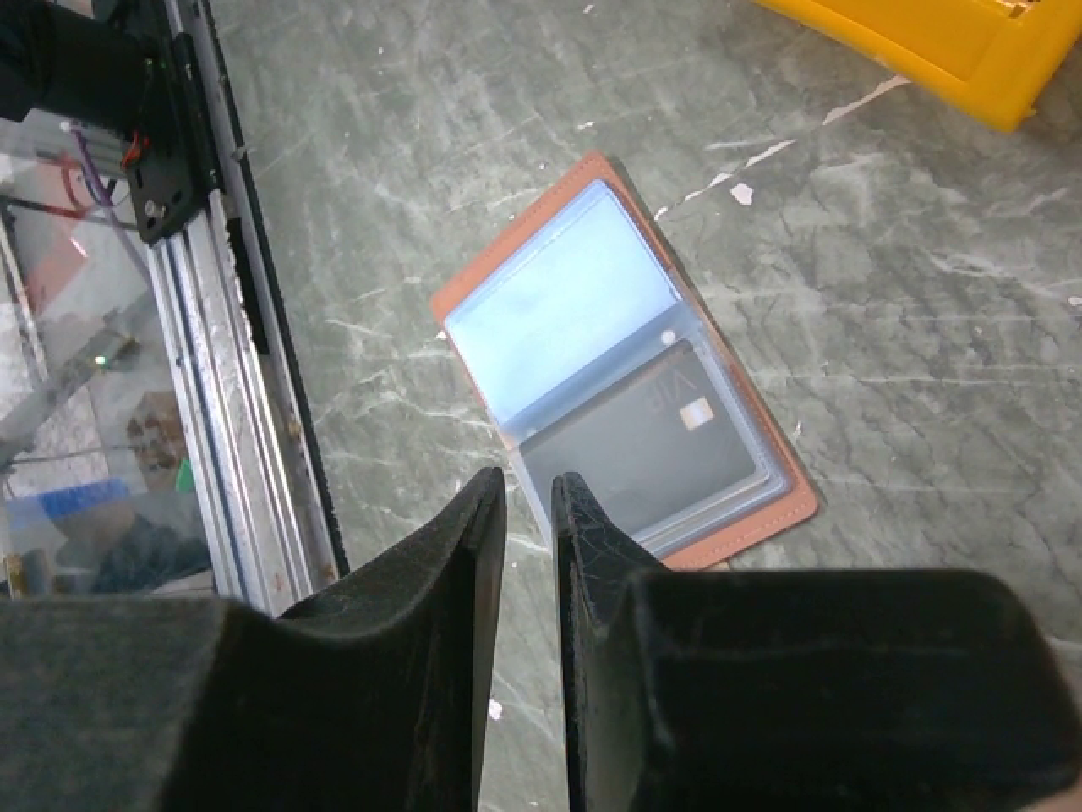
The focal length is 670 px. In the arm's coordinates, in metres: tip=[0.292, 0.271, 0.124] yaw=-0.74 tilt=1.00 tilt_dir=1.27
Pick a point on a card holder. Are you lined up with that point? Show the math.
Card holder: at (606, 379)
Going straight down, the gripper lands at: (702, 447)
Gap right in the picture ≈ -0.040 m
Gap up in the picture ≈ 0.024 m
Picture right, in the arm's axes = (cos(yaw), sin(yaw)) = (cos(-0.74), sin(-0.74)) = (0.738, -0.674)
Picture up, in the arm's axes = (-sin(yaw), cos(yaw)) = (0.674, 0.738)
Move = gap right × picture right + gap up × picture up = -0.040 × (0.738, -0.674) + 0.024 × (0.674, 0.738) = (-0.013, 0.045) m
Target = tip + move = (0.292, 0.271) + (-0.013, 0.045) = (0.279, 0.316) m
Length of the move = √((-0.013)² + 0.045²) = 0.047 m
Lined up (within 0.02 m)? 0.047 ≥ 0.02, so no
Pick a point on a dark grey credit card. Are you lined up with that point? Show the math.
Dark grey credit card: at (655, 444)
Going straight down, the gripper lands at: (702, 447)
Gap right in the picture ≈ -0.019 m
Gap up in the picture ≈ 0.000 m
Picture right, in the arm's axes = (cos(yaw), sin(yaw)) = (cos(-0.74), sin(-0.74)) = (0.738, -0.674)
Picture up, in the arm's axes = (-sin(yaw), cos(yaw)) = (0.674, 0.738)
Move = gap right × picture right + gap up × picture up = -0.019 × (0.738, -0.674) + 0.000 × (0.674, 0.738) = (-0.014, 0.013) m
Target = tip + move = (0.292, 0.271) + (-0.014, 0.013) = (0.278, 0.284) m
Length of the move = √((-0.014)² + 0.013²) = 0.019 m
Lined up (within 0.02 m)? 0.019 < 0.02, so yes
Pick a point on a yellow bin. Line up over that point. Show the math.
Yellow bin: at (986, 54)
Going straight down, the gripper lands at: (702, 447)
Gap right in the picture ≈ 0.083 m
Gap up in the picture ≈ 0.103 m
Picture right, in the arm's axes = (cos(yaw), sin(yaw)) = (cos(-0.74), sin(-0.74)) = (0.738, -0.674)
Picture up, in the arm's axes = (-sin(yaw), cos(yaw)) = (0.674, 0.738)
Move = gap right × picture right + gap up × picture up = 0.083 × (0.738, -0.674) + 0.103 × (0.674, 0.738) = (0.131, 0.020) m
Target = tip + move = (0.292, 0.271) + (0.131, 0.020) = (0.423, 0.291) m
Length of the move = √(0.131² + 0.020²) = 0.133 m
Lined up before the move (within 0.02 m)? 0.133 ≥ 0.02, so no
